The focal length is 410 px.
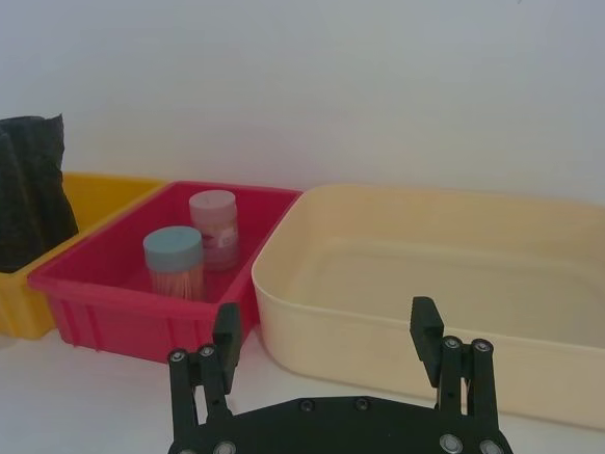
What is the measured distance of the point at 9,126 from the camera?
38.1 centimetres

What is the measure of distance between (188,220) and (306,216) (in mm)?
161

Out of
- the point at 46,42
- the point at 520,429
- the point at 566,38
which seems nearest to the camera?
the point at 520,429

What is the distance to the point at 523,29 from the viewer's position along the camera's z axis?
39.2cm

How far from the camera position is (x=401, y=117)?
0.471 metres

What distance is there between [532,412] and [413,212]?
10.03 inches

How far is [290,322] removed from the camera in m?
0.294

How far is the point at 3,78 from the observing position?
2.022 ft

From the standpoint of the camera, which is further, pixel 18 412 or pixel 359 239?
pixel 359 239

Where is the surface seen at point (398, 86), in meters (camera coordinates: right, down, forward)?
(0.109, -0.158, 0.455)

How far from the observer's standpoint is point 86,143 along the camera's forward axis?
62.7 centimetres

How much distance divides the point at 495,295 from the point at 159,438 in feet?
1.078

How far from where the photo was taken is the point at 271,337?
0.317 metres

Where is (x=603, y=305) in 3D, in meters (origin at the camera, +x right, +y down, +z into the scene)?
(0.287, 0.075, 0.383)

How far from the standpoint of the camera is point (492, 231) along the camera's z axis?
0.471 metres

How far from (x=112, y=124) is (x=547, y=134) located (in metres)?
0.570

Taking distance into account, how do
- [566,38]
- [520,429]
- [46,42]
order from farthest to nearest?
[46,42] → [566,38] → [520,429]

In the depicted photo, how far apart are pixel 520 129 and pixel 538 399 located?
0.289 m

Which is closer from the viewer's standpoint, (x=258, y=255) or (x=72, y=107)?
(x=258, y=255)

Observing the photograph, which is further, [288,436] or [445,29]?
[445,29]

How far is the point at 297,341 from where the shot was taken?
0.304 meters

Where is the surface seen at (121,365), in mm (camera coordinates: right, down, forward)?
(-150, 114, 340)

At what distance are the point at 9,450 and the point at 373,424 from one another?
0.293m
